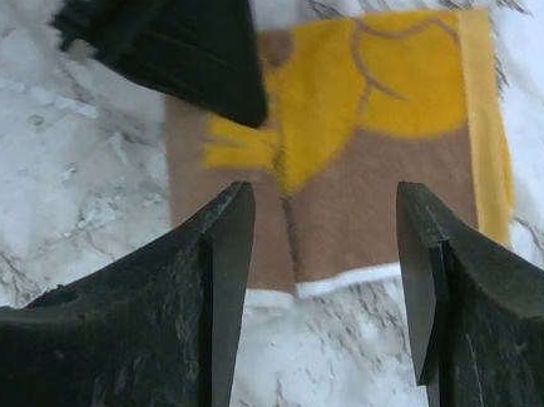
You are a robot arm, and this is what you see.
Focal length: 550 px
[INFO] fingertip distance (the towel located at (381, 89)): 140 mm
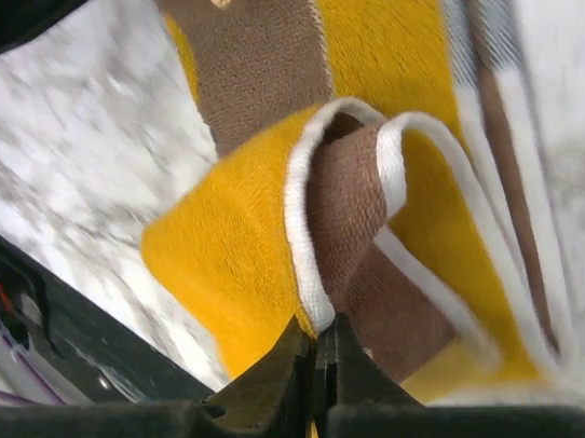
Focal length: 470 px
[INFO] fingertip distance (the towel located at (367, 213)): 42 mm
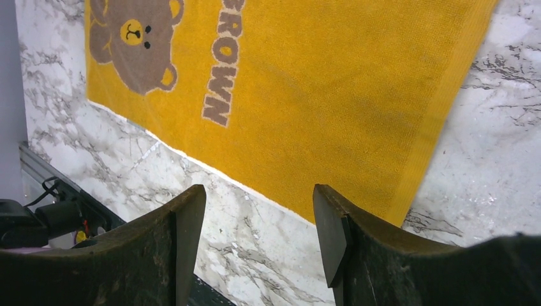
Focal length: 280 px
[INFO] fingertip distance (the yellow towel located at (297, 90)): 133 mm
